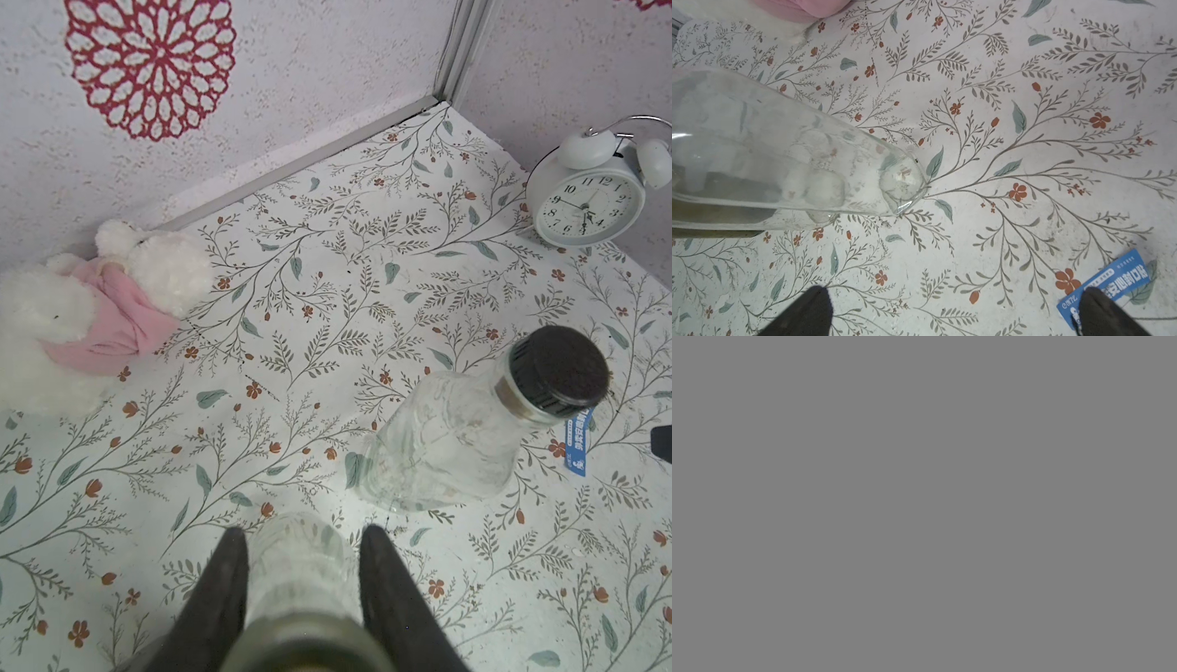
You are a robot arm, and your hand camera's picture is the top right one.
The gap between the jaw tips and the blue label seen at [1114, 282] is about 172 mm.
